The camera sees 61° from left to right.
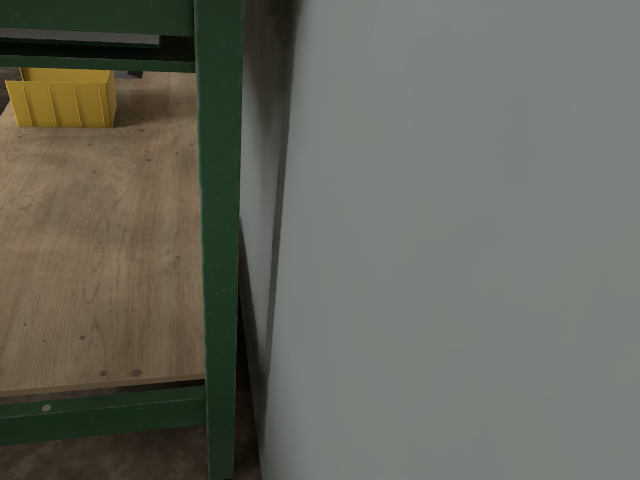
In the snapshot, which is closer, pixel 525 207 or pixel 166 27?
pixel 525 207

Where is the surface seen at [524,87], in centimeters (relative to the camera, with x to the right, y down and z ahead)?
(6.2, -4.6, 16.4)

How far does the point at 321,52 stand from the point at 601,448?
1.143 feet

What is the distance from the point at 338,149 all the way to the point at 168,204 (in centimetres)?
88.1

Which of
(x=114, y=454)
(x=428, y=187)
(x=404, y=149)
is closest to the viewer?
(x=428, y=187)

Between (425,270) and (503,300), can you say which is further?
(425,270)

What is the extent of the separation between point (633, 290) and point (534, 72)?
70 millimetres

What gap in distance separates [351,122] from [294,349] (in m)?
0.312

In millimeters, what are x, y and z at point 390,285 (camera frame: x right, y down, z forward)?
(37, 24, 285)

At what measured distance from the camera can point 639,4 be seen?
4.77 inches

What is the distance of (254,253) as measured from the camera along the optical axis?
3.138 ft

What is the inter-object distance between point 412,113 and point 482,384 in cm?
12.4

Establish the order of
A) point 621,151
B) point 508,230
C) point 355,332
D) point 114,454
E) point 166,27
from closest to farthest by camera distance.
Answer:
point 621,151 < point 508,230 < point 355,332 < point 166,27 < point 114,454

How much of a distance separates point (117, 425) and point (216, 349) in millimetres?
225

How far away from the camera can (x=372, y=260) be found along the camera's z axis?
1.025ft

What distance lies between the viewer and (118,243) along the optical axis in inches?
41.87

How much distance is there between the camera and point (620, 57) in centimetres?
12.7

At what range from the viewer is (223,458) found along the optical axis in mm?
918

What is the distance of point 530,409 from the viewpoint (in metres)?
0.167

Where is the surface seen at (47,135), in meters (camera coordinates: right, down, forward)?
(-0.691, -0.265, 1.366)

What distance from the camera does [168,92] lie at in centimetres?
165.3

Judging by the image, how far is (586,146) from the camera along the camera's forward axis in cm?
13.9

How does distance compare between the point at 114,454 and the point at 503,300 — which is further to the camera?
the point at 114,454
